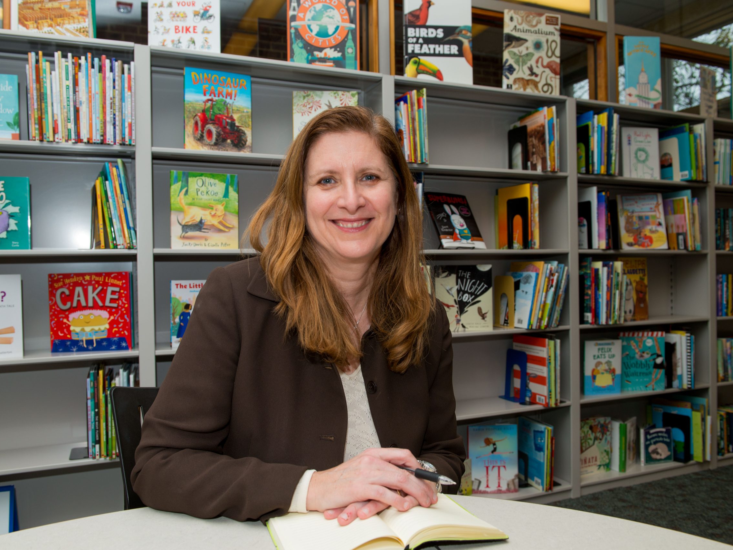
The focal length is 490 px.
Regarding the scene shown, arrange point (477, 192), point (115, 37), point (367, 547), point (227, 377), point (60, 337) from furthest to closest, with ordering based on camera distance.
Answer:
point (477, 192) > point (115, 37) > point (60, 337) > point (227, 377) > point (367, 547)

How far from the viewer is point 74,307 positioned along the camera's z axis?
6.59 ft

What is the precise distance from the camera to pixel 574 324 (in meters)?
2.71

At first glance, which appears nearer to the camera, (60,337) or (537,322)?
(60,337)

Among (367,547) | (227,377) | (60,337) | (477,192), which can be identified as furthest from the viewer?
(477,192)

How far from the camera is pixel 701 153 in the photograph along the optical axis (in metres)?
3.06

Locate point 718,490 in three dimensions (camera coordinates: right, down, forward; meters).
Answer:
(1.99, 1.22, 2.79)

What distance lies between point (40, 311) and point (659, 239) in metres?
3.35

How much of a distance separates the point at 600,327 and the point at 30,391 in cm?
291

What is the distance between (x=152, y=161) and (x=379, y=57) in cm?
129

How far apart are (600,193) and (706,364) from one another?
4.61 ft

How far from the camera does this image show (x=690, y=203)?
3.03 meters

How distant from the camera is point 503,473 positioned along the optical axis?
266cm

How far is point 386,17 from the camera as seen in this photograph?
265 cm

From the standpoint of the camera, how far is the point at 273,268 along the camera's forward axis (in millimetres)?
1160

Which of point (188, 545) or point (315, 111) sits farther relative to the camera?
point (315, 111)

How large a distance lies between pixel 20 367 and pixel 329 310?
1670 millimetres

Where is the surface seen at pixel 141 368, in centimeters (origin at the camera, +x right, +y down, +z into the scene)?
(-92, 38, 201)

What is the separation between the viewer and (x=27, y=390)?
2.18m

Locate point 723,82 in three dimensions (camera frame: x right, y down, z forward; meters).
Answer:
(2.65, -1.43, 3.66)

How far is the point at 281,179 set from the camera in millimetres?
1254

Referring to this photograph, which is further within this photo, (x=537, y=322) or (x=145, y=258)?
(x=537, y=322)

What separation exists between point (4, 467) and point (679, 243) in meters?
3.63
